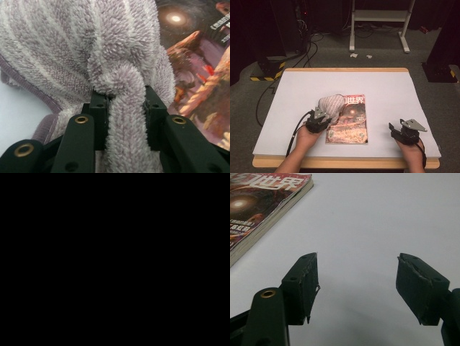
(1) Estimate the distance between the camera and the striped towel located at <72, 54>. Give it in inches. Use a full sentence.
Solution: Along the camera's viewing axis, the striped towel located at <72, 54> is 3.3 inches out.
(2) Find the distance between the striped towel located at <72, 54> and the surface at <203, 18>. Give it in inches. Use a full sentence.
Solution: A straight line from the striped towel located at <72, 54> to the surface at <203, 18> would be 6.4 inches long.
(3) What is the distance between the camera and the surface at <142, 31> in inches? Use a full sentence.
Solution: The image puts the surface at <142, 31> at a depth of 3.0 inches.
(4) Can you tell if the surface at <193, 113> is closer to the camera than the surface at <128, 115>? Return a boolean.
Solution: false
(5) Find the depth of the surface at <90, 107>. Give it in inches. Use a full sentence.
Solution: The estimated depth of the surface at <90, 107> from the camera is 2.9 inches.
